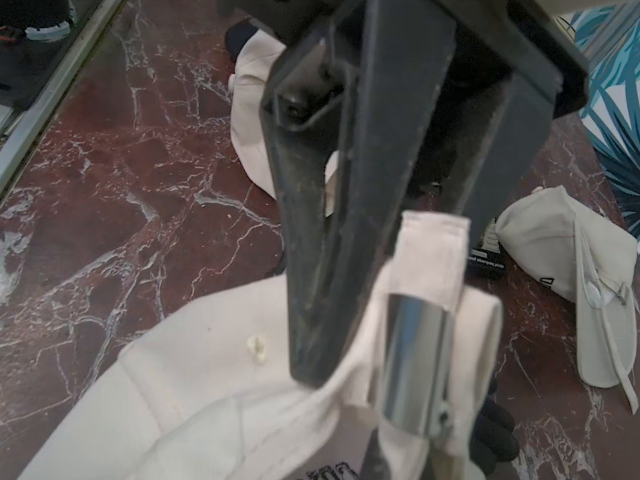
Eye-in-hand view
Operator: I want to know how far the surface at (529, 429) is from the camera.
Robot: 35.1 cm.
Operator: How far does the surface at (53, 75) lie from the point of view of this shot?
Robot: 41.1 cm.
Operator: In the actual world, the surface at (55, 385) is how far from the surface at (529, 429)?
Robot: 36.7 cm.
